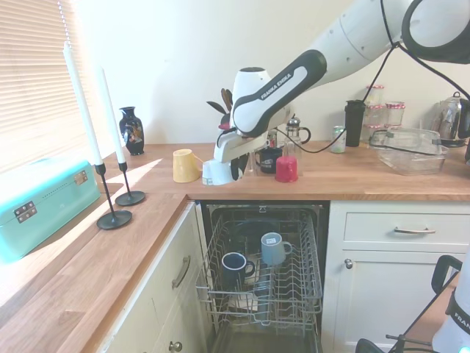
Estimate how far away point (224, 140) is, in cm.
80.6
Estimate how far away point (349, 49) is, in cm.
53.7
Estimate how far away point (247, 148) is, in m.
0.889
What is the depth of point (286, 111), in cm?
72.3
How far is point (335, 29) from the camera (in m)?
0.544
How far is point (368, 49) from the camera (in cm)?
52.6
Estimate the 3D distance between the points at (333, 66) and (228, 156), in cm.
38.1
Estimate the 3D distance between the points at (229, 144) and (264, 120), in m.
0.183
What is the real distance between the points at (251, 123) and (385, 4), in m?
0.324
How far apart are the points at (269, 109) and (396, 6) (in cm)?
28.1
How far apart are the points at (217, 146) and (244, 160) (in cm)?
13.6
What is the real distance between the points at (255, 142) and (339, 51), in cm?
40.4
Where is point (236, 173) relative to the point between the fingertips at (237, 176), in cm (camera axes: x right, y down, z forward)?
-0.3, -0.7, -2.9
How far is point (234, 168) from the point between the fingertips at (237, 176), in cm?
4.3
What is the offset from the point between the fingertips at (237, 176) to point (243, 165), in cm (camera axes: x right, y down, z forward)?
1.9, -3.3, -2.6
